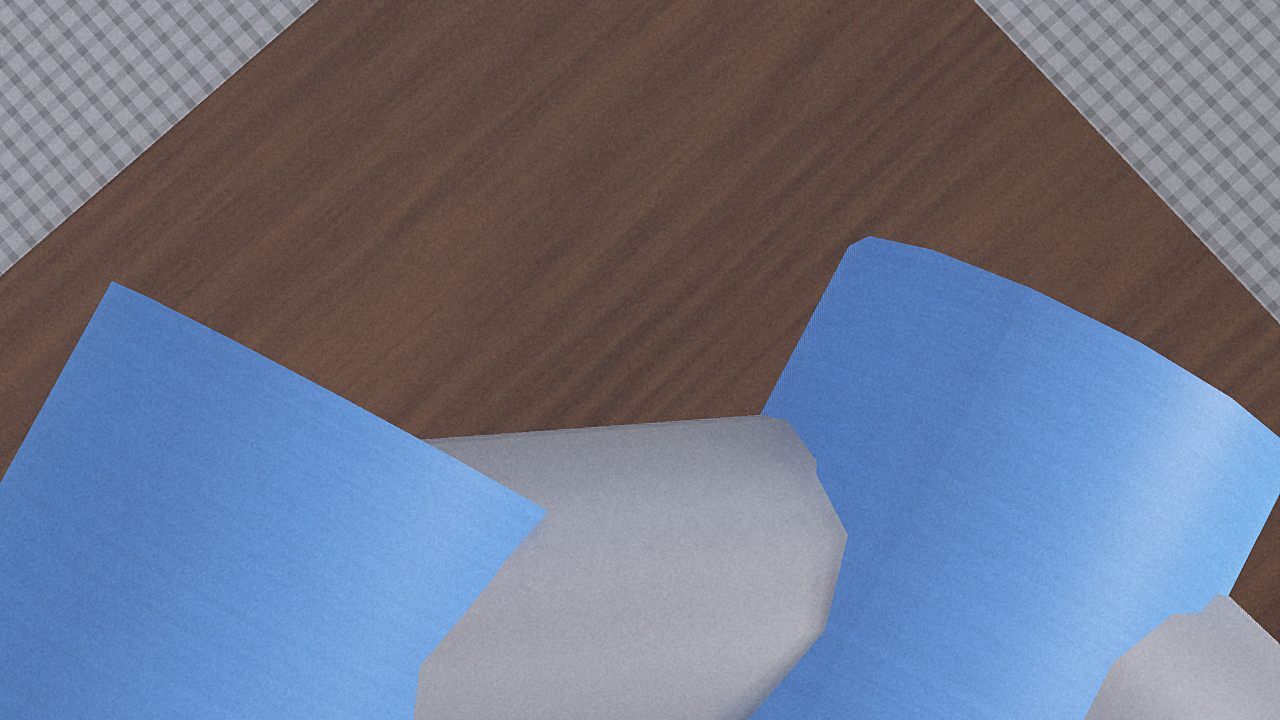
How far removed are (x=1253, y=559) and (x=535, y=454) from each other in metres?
0.448

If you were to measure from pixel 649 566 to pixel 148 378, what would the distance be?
3.95 inches

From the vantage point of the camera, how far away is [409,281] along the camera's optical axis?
0.943 metres

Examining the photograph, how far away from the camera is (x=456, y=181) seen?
37.30 inches

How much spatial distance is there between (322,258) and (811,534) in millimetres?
464

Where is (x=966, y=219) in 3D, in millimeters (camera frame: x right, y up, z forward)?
(114, 49, 930)

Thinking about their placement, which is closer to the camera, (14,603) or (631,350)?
(14,603)

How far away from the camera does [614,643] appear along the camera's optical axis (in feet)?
1.645

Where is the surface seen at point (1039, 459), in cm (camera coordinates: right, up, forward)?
(7.6, -1.9, 50.8)

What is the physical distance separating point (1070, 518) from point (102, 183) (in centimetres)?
116.0

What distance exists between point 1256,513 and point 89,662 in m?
0.233

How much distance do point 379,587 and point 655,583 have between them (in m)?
0.055

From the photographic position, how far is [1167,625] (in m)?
0.521

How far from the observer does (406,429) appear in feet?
3.070

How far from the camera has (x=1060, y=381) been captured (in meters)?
0.510

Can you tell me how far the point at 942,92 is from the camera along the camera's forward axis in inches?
36.90

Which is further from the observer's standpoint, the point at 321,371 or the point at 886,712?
the point at 321,371

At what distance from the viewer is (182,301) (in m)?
0.949

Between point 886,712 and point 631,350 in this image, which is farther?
point 631,350

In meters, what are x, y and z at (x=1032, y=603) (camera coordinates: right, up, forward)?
(0.075, -0.046, 0.506)

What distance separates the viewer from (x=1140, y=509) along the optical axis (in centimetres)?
51.2
